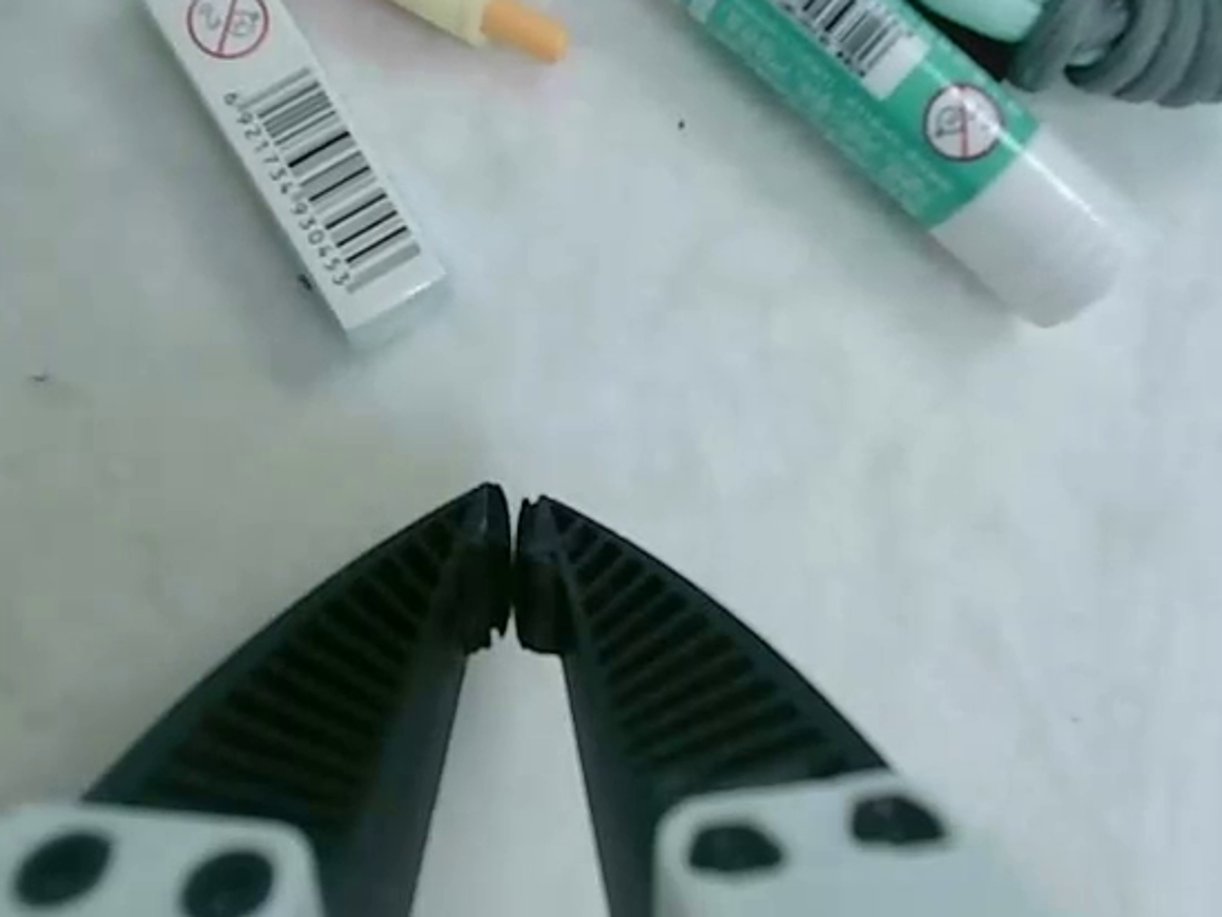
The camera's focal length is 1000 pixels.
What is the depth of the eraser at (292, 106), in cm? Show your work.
True size ≈ 1.5 cm
Endpoints: (229, 144), (329, 85)
Size in the image = √((329 - 229)² + (144 - 85)²) = 116 px
Distance = focal length · true size / size in the image = 1000 · 1.5 / 116 = 12.9 cm
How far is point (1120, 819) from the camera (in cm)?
13.9
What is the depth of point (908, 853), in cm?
7.4
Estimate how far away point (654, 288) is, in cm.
14.4
